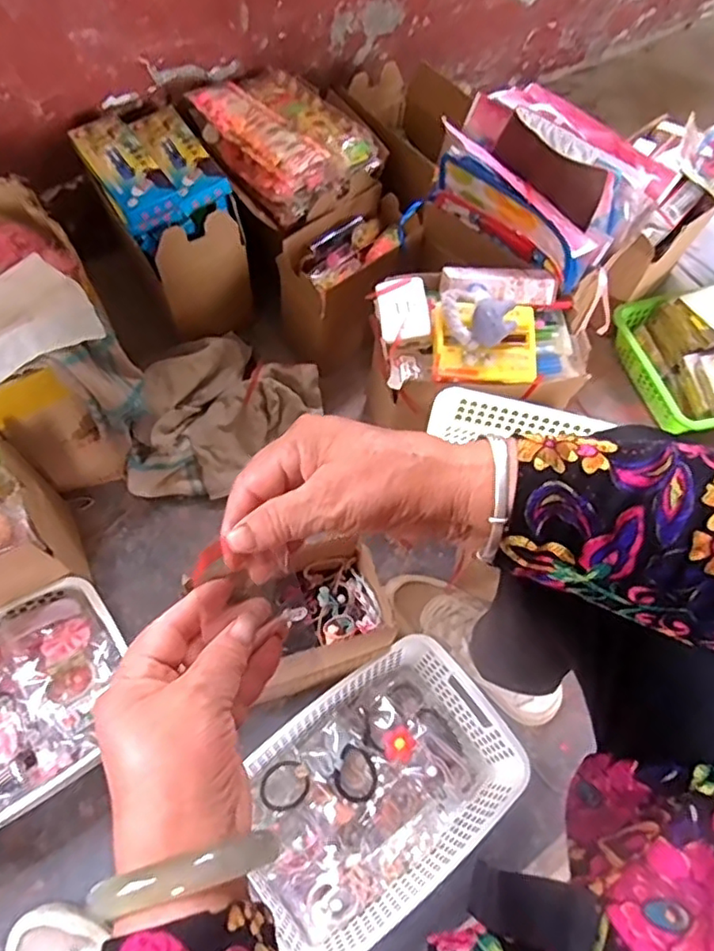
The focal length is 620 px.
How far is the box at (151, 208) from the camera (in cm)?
88.8
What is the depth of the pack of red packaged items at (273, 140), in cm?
89.0
